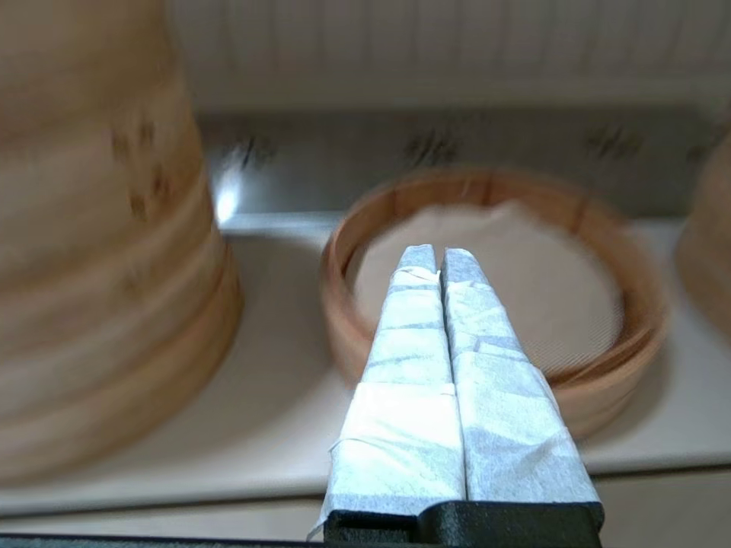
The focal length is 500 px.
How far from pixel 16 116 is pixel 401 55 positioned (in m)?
0.698

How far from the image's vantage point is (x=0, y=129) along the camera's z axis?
9.08 inches

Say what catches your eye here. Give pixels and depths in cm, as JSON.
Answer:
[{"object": "low tray", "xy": [554, 288], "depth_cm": 41.8}]

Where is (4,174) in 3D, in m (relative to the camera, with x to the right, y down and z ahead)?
(-0.167, -0.046, 0.238)

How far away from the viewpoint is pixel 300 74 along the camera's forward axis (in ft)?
2.792

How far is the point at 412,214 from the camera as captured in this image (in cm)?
50.4

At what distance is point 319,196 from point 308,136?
0.529ft

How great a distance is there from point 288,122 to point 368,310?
46.7 cm

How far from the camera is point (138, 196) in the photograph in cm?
29.3

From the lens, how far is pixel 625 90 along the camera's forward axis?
2.717 ft

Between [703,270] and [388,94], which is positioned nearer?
[703,270]

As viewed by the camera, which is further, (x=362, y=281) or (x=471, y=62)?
(x=471, y=62)

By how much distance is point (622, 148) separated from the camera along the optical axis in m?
0.693

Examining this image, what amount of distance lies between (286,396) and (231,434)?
4.9 cm

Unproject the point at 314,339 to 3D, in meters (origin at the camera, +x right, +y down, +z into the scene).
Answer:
(-0.043, 0.058, 0.434)

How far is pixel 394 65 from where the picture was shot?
0.837m

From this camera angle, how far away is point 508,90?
83.9cm
